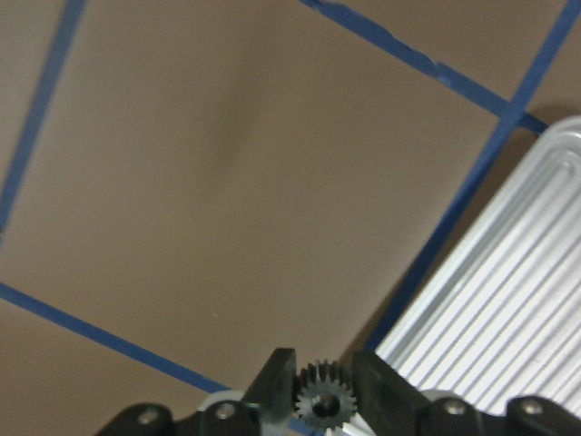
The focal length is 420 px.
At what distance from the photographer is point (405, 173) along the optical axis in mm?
250

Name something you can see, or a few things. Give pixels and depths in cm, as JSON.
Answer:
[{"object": "ridged silvery tray", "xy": [508, 301], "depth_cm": 26.6}]

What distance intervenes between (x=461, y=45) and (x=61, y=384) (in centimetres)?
33.0

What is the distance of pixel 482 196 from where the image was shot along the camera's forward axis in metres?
0.253

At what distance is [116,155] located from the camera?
0.249m

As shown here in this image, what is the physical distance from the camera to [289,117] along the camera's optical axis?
0.243 meters

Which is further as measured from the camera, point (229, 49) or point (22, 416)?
point (22, 416)

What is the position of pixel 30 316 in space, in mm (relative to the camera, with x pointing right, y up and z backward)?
(-171, -64, -275)

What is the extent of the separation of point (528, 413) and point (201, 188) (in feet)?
0.657

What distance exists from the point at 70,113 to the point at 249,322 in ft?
0.543

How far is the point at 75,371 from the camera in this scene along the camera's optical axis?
28.4 cm

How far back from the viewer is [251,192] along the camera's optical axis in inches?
9.98

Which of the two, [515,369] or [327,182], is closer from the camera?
[327,182]

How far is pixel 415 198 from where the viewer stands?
0.831 ft

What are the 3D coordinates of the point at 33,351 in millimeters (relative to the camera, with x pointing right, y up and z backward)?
(-173, -89, -281)

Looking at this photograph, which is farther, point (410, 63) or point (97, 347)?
point (97, 347)

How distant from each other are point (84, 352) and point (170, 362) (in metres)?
0.057

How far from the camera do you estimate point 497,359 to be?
10.85 inches
